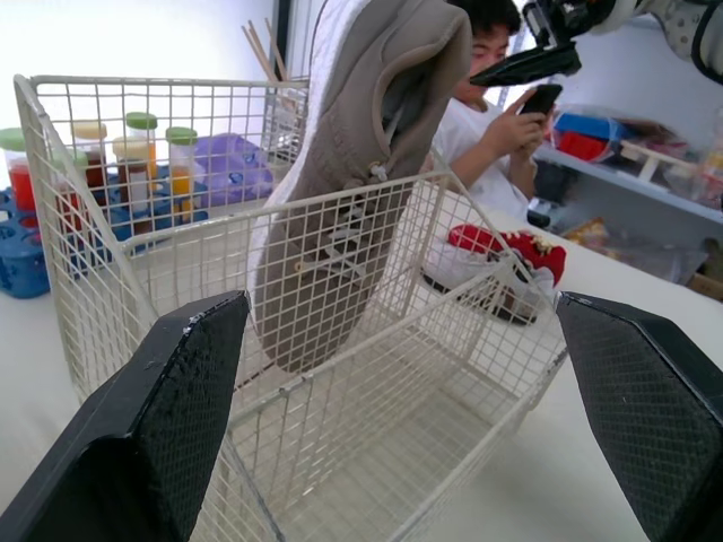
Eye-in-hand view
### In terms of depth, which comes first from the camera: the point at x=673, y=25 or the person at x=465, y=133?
The point at x=673, y=25.

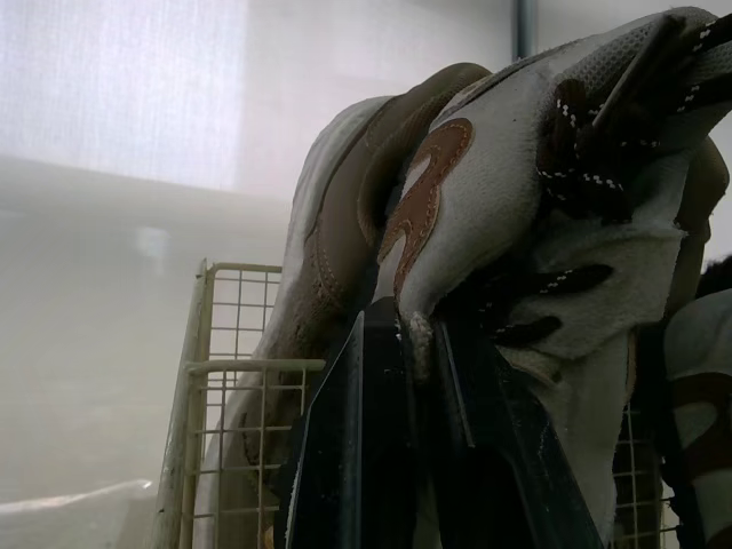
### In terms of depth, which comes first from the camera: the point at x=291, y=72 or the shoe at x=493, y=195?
The shoe at x=493, y=195.

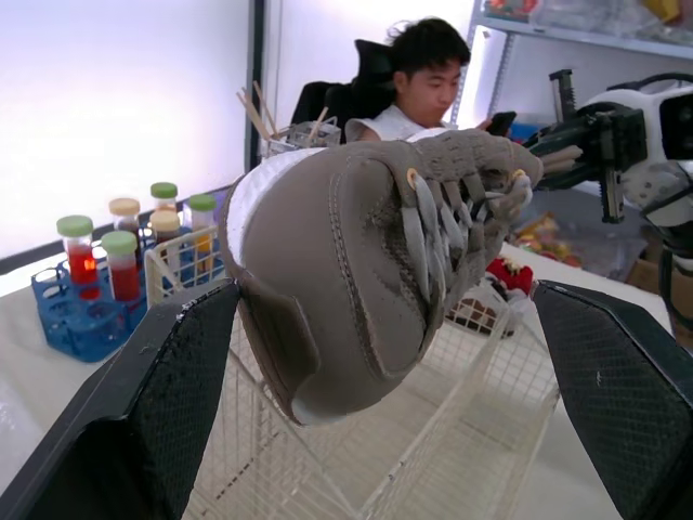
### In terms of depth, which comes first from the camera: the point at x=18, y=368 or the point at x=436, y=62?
The point at x=18, y=368.

